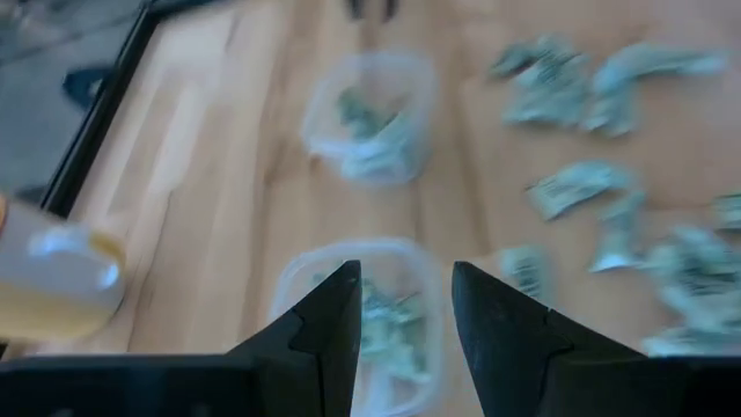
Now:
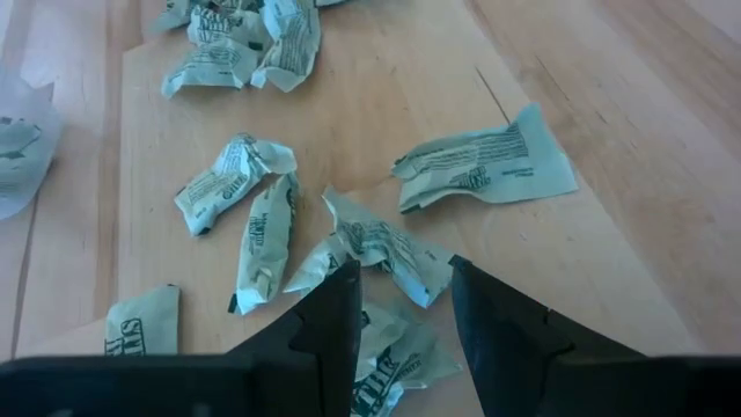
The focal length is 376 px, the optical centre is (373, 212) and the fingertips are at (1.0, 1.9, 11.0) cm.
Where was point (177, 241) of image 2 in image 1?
[534, 218]
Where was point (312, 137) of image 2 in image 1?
[638, 168]
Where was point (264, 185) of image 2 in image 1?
[617, 195]
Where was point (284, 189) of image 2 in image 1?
[638, 200]
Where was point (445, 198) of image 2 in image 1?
out of view
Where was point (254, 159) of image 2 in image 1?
[609, 176]
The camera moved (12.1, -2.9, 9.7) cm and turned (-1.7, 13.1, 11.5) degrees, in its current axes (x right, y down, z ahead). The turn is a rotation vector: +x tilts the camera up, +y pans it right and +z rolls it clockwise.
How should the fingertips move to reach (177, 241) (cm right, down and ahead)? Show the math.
Same point in image 1: (534, 218)
Lens distortion: small
With the camera's turn undone = (534, 218) rotated by (1.7, -13.1, -11.5) degrees = (438, 185)
Disparity in x = 438 − 177 = 261 px
Pixels from centre = 438 − 373 = 65 px
Depth = (focal length × move right − pixels from centre × move ahead) ÷ disparity = (376 × 12.1 − 65 × 9.7) ÷ 261 = (4549.6 − 630.5) ÷ 261 = 3919.1 ÷ 261 = 15.0 cm
Right of the camera = (x − centre x) × depth ÷ focal length = (177 − 373) × 15.0 ÷ 376 = -7.8 cm
Down from the camera = (y − centre y) × depth ÷ focal length = (241 − 212) × 15.0 ÷ 376 = 1.2 cm
From the fingertips = (right, down, depth) − fingertips = (-7.8, 1.2, 15.0) − (1.0, 1.9, 11.0) = (-8.8, -0.7, 4.0) cm
Between the fingers? no
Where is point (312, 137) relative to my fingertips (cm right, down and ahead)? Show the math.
Same point in image 1: (638, 168)
Lens distortion: small
With the camera's turn undone = (638, 168) rotated by (1.7, -13.1, -11.5) degrees = (514, 124)
Disparity in x = 514 − 312 = 202 px
Pixels from centre = 514 − 373 = 141 px
Depth = (focal length × move right − pixels from centre × move ahead) ÷ disparity = (376 × 12.1 − 141 × 9.7) ÷ 202 = (4549.6 − 1367.7) ÷ 202 = 3181.9 ÷ 202 = 15.8 cm
Right of the camera = (x − centre x) × depth ÷ focal length = (312 − 373) × 15.8 ÷ 376 = -2.6 cm
Down from the camera = (y − centre y) × depth ÷ focal length = (137 − 212) × 15.8 ÷ 376 = -3.2 cm
From the fingertips = (right, down, depth) − fingertips = (-2.6, -3.2, 15.8) − (1.0, 1.9, 11.0) = (-3.6, -5.1, 4.8) cm
Between the fingers? no
